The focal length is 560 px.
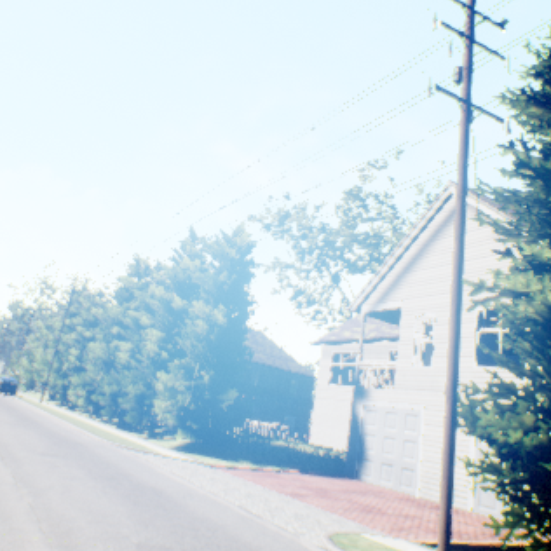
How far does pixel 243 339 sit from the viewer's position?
91.5 feet

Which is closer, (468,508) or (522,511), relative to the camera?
(522,511)

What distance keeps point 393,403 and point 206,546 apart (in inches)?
623

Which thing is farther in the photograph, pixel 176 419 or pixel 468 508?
pixel 176 419

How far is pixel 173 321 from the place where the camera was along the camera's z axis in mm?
31702

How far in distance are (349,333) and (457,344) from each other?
23770 mm

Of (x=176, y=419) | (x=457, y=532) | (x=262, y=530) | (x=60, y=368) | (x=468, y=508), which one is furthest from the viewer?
(x=60, y=368)

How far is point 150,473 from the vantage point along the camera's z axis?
1433 cm

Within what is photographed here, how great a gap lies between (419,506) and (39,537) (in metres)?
14.3

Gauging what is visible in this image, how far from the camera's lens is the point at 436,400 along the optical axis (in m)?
20.8

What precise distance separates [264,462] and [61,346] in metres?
36.2

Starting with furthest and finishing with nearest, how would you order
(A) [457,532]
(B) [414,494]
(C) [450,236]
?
(C) [450,236] > (B) [414,494] > (A) [457,532]

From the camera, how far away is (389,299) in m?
24.2

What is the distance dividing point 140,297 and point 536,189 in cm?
2797

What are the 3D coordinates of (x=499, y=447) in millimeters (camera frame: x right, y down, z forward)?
(3842, 2947, 10703)

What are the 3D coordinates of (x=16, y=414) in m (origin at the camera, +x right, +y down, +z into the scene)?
(-12.63, 6.66, 26.56)

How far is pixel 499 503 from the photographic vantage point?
58.8 feet

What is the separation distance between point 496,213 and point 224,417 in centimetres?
1417

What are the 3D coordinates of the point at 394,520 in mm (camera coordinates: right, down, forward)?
(2836, 5990, 15014)

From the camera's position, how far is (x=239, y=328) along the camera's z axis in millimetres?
27508

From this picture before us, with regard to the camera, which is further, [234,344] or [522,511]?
[234,344]

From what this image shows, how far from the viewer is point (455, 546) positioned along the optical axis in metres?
12.8

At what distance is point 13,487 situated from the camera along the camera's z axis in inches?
334
